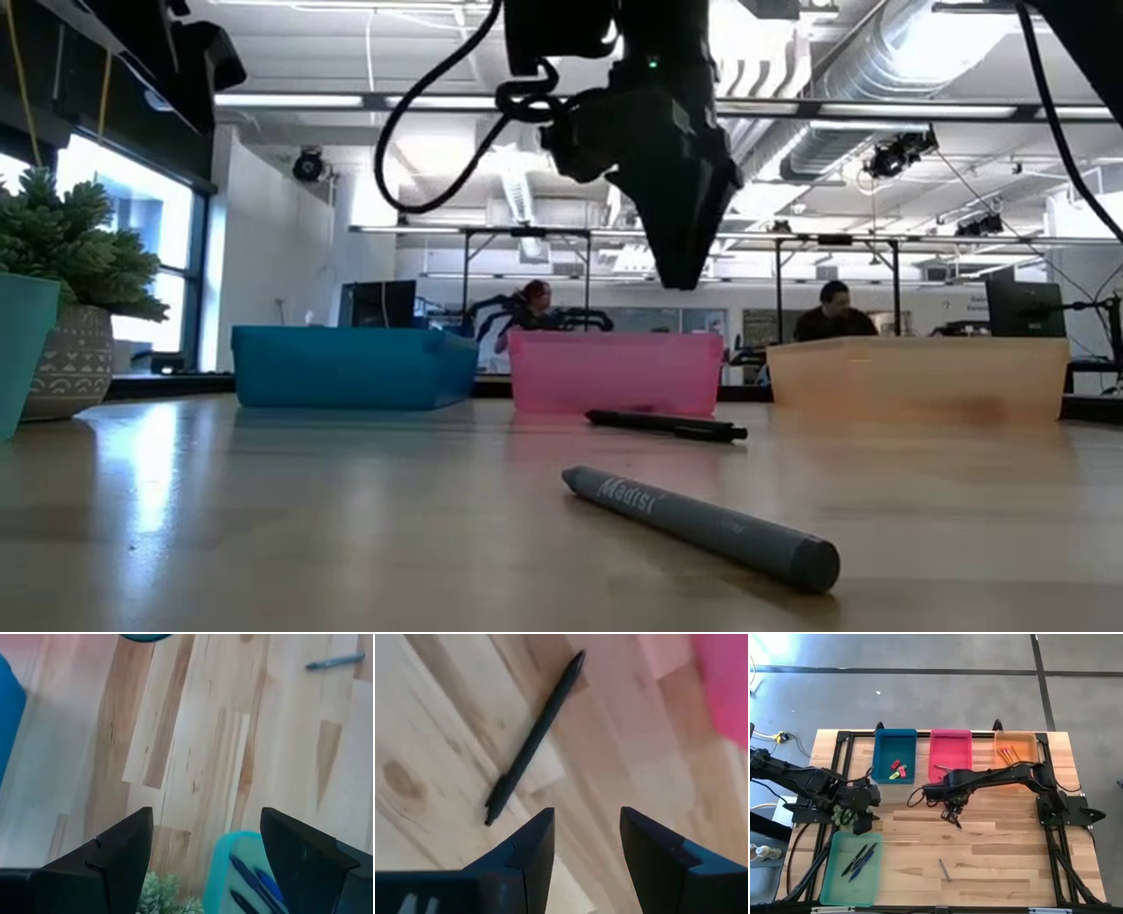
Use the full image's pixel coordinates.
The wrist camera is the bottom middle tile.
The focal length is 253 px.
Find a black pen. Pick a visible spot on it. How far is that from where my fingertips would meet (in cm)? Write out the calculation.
Where the fingertips would meet: at (591, 817), depth ≈ 10.9 cm
Black pen: at (533, 737), depth ≈ 18.1 cm
Forward = object depth - fingertip depth = 18.1 - 10.9 = 7.2 cm
Right of the fingertips ≈ -3.5 cm
Down from the fingertips ≈ -4.5 cm
Distance = √(forward² + right² + down²) = √(7.2² + (-3.5)² + (-4.5)²) = 9.2 cm
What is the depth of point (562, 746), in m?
0.19
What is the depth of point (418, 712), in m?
0.17
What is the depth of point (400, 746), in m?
0.18
